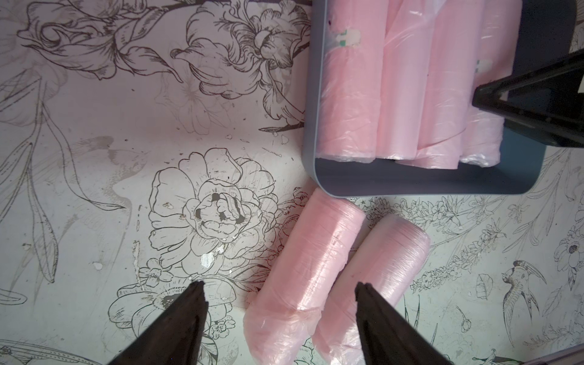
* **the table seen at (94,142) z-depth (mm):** 146
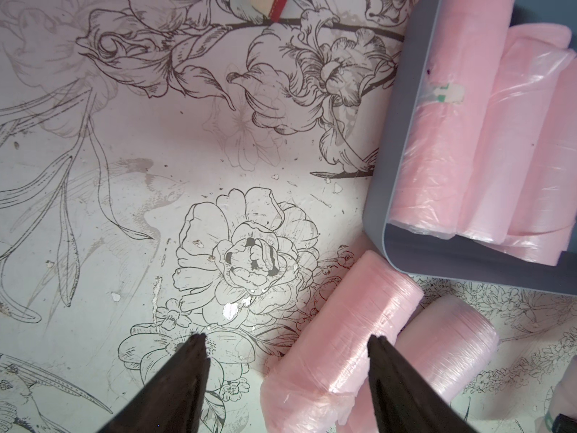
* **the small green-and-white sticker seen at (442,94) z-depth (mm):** 136
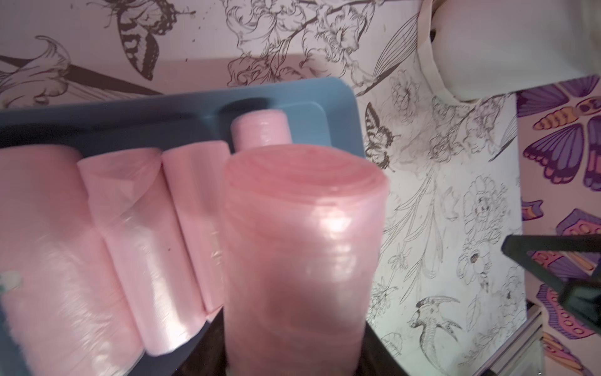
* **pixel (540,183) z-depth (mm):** 411
